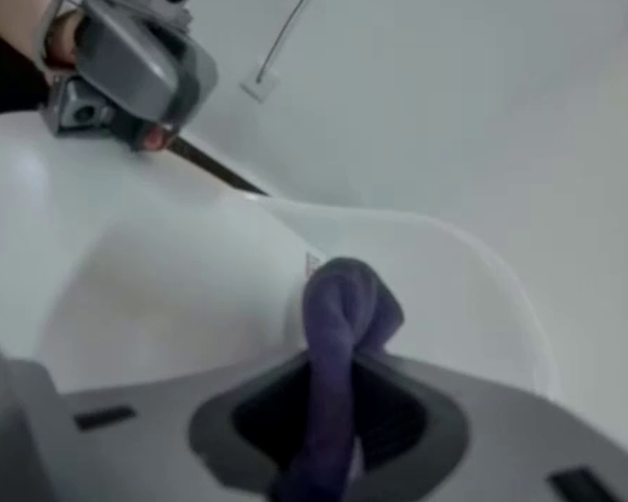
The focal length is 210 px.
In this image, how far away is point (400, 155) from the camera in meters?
0.60

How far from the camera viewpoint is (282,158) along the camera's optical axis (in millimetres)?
663

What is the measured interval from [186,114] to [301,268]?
0.15m

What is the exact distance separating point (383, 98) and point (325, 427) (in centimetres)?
68.2

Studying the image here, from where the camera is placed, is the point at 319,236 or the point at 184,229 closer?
the point at 184,229

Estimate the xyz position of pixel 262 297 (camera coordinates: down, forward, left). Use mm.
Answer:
(34, 156, 38)

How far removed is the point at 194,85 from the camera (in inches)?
2.81

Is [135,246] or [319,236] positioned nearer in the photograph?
[135,246]

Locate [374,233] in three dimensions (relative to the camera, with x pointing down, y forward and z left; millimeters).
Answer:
(-22, 257, -75)

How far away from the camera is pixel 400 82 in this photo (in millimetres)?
462

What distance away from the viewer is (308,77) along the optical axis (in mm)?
486

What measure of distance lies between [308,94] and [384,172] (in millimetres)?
333

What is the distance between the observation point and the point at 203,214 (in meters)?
0.16

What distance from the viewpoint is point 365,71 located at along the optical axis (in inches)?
18.06

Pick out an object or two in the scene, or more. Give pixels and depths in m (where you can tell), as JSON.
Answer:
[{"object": "lid", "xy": [156, 287]}, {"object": "cloth", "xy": [342, 315], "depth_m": 0.104}]

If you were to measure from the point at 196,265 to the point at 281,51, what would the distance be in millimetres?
614

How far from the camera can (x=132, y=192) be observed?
0.12 meters

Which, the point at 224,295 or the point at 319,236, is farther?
the point at 319,236
